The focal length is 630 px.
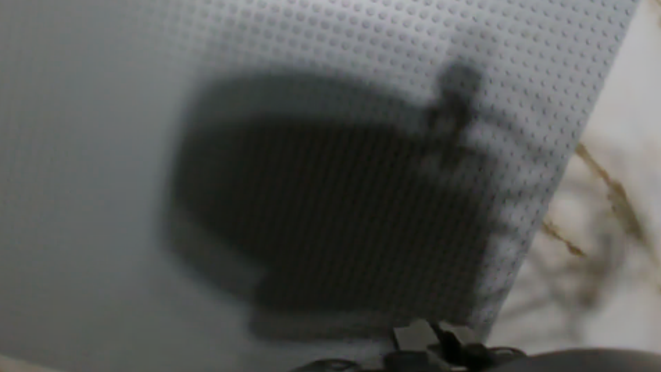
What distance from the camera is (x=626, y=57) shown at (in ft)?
1.316

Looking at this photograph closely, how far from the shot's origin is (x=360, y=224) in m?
0.425

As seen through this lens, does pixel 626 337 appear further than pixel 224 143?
Yes

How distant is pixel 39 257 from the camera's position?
42.6cm

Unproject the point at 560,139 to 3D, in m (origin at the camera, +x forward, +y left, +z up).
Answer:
(0.413, -0.150, 0.030)

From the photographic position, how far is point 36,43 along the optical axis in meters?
0.386

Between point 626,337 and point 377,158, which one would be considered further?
point 626,337

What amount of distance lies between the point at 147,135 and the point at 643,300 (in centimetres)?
36.2

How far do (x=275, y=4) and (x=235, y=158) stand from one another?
0.100 meters

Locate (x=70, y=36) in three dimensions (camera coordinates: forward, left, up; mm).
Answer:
(385, 159, 91)

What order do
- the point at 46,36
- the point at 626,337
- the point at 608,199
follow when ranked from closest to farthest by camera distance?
the point at 46,36, the point at 608,199, the point at 626,337

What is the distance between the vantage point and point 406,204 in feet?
1.388

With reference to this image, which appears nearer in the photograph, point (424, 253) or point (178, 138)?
point (178, 138)

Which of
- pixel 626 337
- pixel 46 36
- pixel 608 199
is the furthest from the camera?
pixel 626 337

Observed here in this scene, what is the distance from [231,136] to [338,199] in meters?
0.082

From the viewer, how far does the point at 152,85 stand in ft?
1.298

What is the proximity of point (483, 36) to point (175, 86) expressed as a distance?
19.5 centimetres

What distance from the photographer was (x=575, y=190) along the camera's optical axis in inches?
16.73

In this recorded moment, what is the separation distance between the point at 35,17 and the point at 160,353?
0.783 feet

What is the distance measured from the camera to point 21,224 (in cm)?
41.9

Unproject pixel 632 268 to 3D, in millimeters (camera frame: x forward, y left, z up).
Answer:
(443, -211, -58)

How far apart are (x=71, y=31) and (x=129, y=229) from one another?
13.1cm

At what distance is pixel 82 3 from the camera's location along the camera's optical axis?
0.380 m
